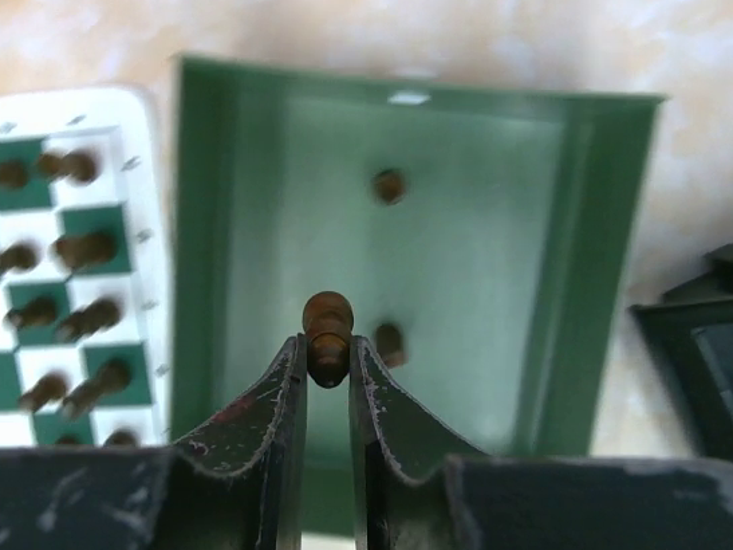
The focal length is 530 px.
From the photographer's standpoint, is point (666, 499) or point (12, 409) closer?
point (666, 499)

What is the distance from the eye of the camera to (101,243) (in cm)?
25.5

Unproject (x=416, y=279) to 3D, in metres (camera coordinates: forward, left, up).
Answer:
(0.270, -0.025, -0.002)

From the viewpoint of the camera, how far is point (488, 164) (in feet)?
0.855

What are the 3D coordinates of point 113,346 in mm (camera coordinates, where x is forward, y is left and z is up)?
(278, 137, -39)

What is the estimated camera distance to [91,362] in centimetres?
27.9

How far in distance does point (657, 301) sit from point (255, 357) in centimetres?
20.9

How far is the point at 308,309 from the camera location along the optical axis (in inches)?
6.71

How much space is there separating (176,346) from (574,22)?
0.236m

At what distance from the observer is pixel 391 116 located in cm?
25.8

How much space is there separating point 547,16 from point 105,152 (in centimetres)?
22.7

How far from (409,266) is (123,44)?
0.591ft

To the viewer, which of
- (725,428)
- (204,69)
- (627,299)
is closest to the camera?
(204,69)

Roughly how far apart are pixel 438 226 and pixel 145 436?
19.7 centimetres

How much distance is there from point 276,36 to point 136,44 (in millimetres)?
71

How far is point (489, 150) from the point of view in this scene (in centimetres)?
26.0

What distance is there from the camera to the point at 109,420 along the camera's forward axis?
11.21 inches

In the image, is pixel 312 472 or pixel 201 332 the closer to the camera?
pixel 201 332

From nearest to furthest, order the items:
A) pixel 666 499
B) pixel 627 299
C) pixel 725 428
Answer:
pixel 666 499
pixel 725 428
pixel 627 299

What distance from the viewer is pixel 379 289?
271 mm

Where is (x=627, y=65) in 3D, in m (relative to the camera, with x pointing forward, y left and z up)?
(0.253, -0.124, 0.100)

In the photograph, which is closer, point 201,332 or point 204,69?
point 204,69

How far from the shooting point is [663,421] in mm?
281
